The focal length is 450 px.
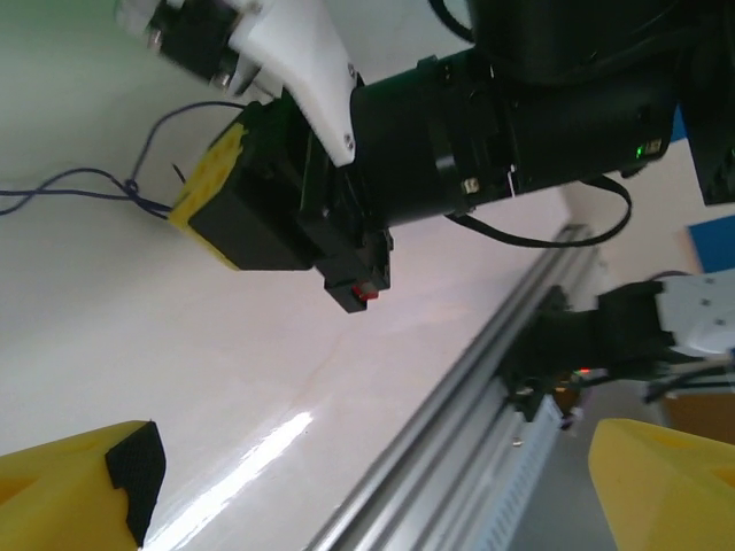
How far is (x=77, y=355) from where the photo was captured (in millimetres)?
198

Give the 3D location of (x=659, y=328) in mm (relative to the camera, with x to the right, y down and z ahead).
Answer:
(253, 47, 387)

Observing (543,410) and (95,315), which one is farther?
(543,410)

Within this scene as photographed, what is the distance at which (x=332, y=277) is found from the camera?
16.8cm

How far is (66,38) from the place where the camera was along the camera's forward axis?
224 mm

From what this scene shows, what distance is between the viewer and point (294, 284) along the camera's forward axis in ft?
0.953

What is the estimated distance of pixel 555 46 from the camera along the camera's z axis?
112 millimetres

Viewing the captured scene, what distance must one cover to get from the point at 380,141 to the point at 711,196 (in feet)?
0.361

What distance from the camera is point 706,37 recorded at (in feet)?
0.396

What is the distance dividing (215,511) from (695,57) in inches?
10.52

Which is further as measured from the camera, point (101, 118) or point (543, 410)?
point (543, 410)

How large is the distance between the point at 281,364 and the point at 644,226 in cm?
64.3

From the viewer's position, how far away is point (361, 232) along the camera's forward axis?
0.163 m

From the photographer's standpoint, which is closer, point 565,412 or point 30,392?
point 30,392

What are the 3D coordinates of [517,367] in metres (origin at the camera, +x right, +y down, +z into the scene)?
(0.149, 0.093, 0.450)

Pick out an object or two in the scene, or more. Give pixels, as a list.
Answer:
- purple cable [69,184]

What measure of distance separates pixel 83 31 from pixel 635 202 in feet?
2.338

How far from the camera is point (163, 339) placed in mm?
226
